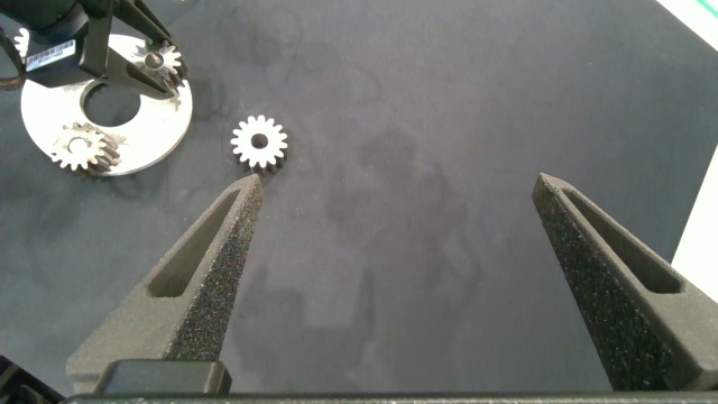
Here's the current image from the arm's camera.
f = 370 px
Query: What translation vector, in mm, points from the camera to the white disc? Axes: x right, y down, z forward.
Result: (-201, -62, 337)
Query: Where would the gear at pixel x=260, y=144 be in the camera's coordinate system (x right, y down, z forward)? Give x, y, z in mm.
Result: (-100, -56, 351)
